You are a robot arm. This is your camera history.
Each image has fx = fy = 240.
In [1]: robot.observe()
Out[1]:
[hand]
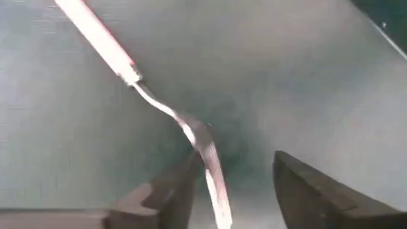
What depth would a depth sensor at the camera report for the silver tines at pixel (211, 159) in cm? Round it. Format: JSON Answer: {"result_cm": 12}
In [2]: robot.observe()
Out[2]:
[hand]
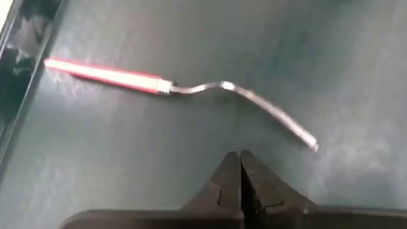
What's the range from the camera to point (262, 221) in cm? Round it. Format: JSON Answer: {"result_cm": 6}
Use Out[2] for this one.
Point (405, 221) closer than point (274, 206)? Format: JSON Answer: {"result": true}
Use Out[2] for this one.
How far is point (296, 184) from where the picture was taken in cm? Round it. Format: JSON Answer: {"result_cm": 14}
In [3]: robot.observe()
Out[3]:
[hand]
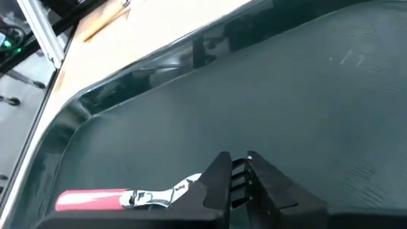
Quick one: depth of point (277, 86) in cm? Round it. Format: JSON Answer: {"result_cm": 15}
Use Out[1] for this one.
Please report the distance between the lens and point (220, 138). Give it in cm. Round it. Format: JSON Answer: {"result_cm": 13}
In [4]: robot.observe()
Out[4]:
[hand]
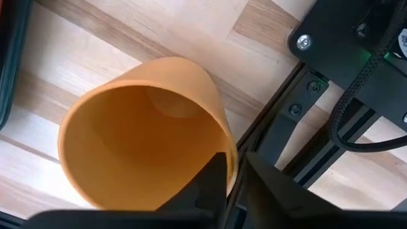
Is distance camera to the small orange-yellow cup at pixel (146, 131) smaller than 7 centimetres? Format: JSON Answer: {"result": false}
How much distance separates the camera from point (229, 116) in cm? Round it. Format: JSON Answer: {"result_cm": 22}
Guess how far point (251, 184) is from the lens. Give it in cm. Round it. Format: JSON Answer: {"result_cm": 9}
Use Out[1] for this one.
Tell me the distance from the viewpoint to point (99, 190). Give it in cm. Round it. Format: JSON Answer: {"result_cm": 12}
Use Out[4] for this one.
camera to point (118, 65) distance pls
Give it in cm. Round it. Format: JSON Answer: {"result_cm": 20}
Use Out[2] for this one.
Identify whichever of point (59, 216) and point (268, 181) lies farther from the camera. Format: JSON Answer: {"result": "point (59, 216)"}
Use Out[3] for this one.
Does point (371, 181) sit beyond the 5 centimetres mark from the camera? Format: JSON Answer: {"result": true}
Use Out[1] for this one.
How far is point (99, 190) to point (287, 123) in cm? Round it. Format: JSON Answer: {"result_cm": 10}
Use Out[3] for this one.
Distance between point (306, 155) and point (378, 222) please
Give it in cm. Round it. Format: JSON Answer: {"result_cm": 10}
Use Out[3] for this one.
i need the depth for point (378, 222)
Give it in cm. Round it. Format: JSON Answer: {"result_cm": 3}
